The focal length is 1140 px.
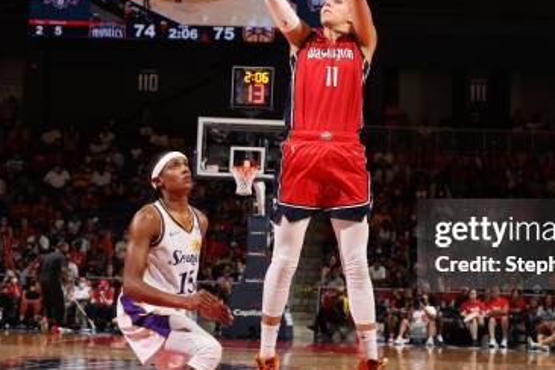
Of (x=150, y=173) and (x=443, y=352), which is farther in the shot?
(x=443, y=352)

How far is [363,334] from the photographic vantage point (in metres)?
6.96

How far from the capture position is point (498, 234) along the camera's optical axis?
13.6 metres

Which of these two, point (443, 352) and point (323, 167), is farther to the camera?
point (443, 352)

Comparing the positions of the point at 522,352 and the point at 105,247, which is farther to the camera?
the point at 105,247

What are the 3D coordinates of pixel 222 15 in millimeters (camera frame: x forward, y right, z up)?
(25824, -1258, 3839)

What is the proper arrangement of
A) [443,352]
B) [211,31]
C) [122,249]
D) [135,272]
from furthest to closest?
[211,31], [122,249], [443,352], [135,272]

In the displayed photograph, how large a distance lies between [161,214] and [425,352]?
11.4 m

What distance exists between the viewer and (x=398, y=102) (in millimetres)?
29213

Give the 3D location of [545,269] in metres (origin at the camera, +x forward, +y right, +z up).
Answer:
(13.60, 3.22, -1.01)

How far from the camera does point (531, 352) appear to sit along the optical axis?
18204 millimetres

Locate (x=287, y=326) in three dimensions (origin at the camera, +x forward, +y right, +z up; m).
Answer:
(18.46, 0.16, -2.28)

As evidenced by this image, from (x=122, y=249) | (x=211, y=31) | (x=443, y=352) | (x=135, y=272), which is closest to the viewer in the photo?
(x=135, y=272)

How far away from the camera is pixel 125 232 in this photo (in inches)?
961

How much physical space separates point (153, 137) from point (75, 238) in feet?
16.5

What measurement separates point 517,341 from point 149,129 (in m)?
12.2

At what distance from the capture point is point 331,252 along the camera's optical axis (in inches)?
933

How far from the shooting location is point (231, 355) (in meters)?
15.1

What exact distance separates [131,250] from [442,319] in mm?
13508

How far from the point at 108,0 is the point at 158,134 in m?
3.60

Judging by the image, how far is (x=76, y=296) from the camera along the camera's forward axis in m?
20.2

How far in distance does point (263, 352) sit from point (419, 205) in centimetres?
1555

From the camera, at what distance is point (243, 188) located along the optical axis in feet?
55.8
